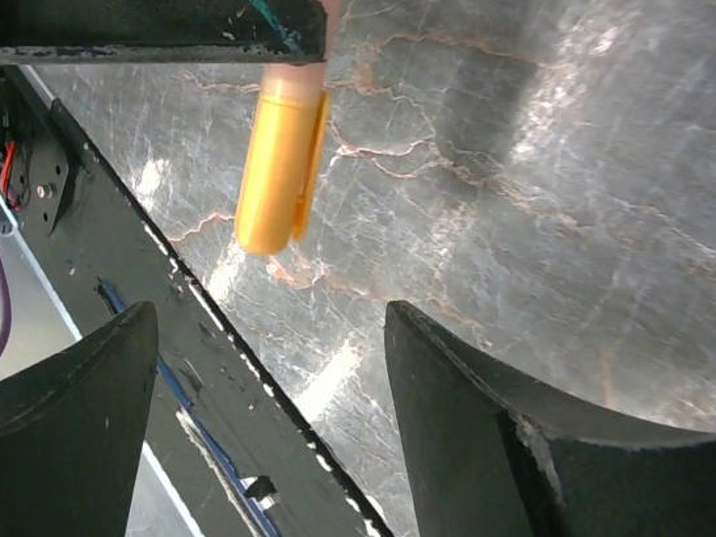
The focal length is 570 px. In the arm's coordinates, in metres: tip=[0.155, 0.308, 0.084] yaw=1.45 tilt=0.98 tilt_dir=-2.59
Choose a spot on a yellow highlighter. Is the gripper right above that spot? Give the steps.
Yellow highlighter: pixel (293, 107)
Spot straight below the gripper: (418, 266)
Error right in the picture ~ 0.005 m, ignoring height (the point only appears left of the landing spot because of the viewpoint)
Error up in the picture ~ 0.052 m
Picture right, in the arm's axes = (cos(yaw), sin(yaw)) = (cos(1.45), sin(1.45)) = (0.121, 0.993)
Picture up, in the arm's axes = (-sin(yaw), cos(yaw)) = (-0.993, 0.121)
Move = error right * picture right + error up * picture up = 0.005 * (0.121, 0.993) + 0.052 * (-0.993, 0.121) = (-0.051, 0.011) m
New position = tip + move = (0.155, 0.308) + (-0.051, 0.011) = (0.104, 0.319) m
Length of the move = sqrt((-0.051)**2 + 0.011**2) = 0.052 m
Lined up (within 0.02 m)? 0.052 >= 0.02, so no
